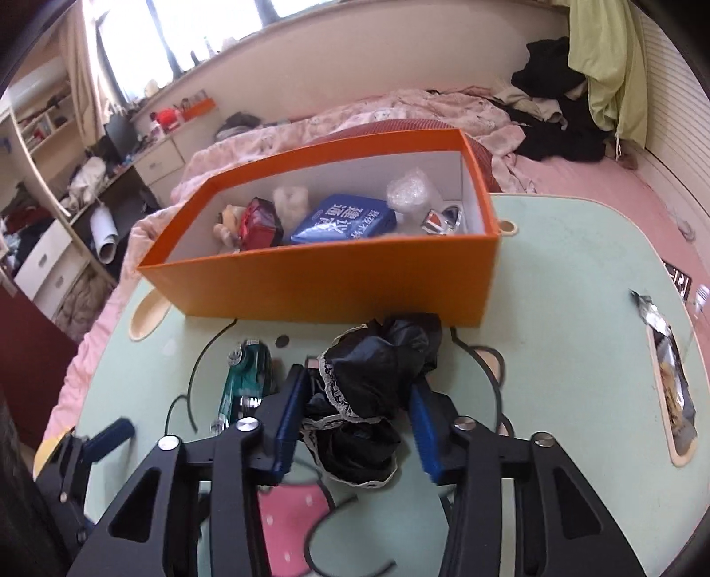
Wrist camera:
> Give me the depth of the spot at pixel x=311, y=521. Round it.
Roughly 10 centimeters from the viewpoint.
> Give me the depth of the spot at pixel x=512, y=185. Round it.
Roughly 46 centimeters from the viewpoint.
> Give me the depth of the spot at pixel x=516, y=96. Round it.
Roughly 72 centimeters from the viewpoint.
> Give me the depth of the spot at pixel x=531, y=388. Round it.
Roughly 12 centimeters from the viewpoint.
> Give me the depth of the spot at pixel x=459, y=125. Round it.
Roughly 61 centimeters from the viewpoint.
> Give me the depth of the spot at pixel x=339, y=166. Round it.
Roughly 20 centimeters from the viewpoint.
